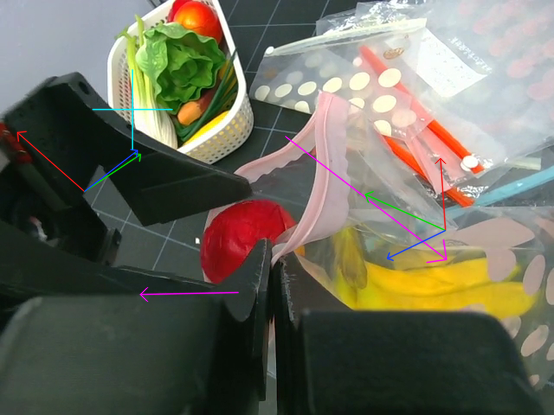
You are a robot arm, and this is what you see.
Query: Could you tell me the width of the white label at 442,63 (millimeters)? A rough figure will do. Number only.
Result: 54
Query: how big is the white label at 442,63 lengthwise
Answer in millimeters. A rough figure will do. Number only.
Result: 85
